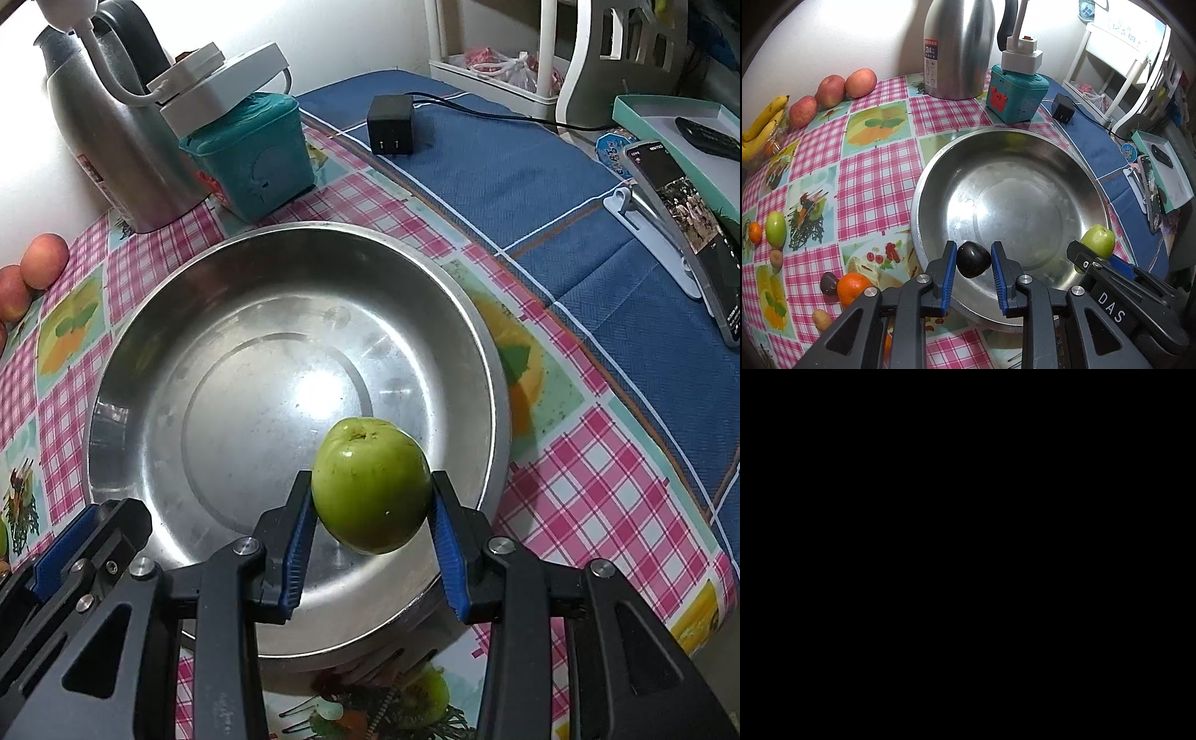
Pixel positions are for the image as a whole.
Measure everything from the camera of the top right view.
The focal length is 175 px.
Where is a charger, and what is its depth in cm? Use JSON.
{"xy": [1063, 109], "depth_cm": 27.8}
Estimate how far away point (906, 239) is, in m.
0.169
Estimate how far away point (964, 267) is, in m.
0.106
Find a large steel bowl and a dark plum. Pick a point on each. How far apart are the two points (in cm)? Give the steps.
Large steel bowl: at (940, 159), depth ~ 18.0 cm
Dark plum: at (973, 263), depth ~ 10.4 cm
Offset across the image ~ 8.9 cm
Depth offset = 18.0 - 10.4 = 7.6 cm
Straight-line distance = sqrt(offset across the image**2 + depth offset**2) = sqrt(8.9**2 + 7.6**2) = 11.7 cm
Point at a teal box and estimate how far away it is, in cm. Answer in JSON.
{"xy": [1016, 95], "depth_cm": 21.5}
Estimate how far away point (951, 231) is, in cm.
17.8
